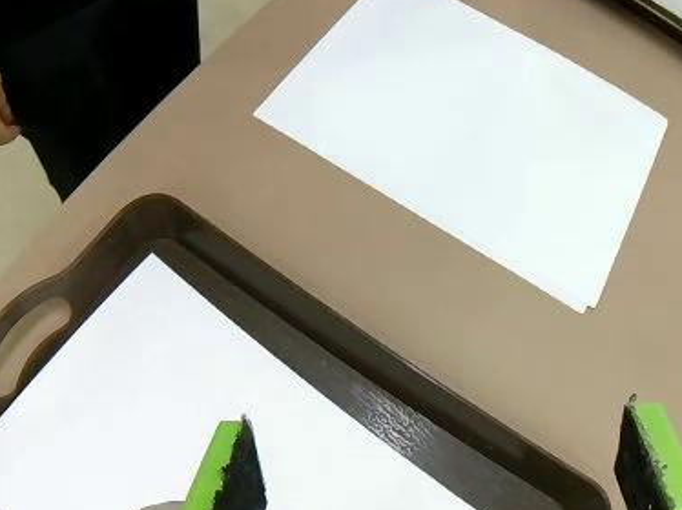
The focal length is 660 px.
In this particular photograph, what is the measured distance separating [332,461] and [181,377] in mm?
112

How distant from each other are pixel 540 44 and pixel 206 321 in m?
0.379

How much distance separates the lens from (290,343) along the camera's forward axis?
437 mm

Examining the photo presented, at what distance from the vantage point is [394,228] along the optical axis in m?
0.479

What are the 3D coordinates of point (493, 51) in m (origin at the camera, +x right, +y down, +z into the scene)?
(0.132, -0.179, 0.549)

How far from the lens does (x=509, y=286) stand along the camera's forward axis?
18.47 inches

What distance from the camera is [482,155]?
50.8 cm

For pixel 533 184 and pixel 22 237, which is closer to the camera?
pixel 533 184

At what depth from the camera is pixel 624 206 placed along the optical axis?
0.502 meters

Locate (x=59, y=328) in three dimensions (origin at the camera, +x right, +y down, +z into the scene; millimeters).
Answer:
(-195, 52, 427)

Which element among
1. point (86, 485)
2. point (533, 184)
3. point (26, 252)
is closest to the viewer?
point (86, 485)

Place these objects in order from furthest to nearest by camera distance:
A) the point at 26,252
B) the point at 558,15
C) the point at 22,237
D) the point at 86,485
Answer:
the point at 22,237 → the point at 558,15 → the point at 26,252 → the point at 86,485

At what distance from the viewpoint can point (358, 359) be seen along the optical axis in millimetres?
431

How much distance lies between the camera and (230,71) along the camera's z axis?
0.519m

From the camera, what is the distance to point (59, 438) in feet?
1.310

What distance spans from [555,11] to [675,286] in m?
0.286

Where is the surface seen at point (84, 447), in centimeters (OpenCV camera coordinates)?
(-16.9, 12.6, 39.9)

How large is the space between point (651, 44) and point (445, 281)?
13.38 inches

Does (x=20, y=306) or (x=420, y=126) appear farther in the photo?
(x=420, y=126)

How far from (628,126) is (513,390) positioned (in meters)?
0.263

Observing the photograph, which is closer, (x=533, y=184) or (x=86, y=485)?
(x=86, y=485)

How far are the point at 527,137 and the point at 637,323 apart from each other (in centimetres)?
17.5

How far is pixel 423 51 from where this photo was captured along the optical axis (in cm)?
54.3
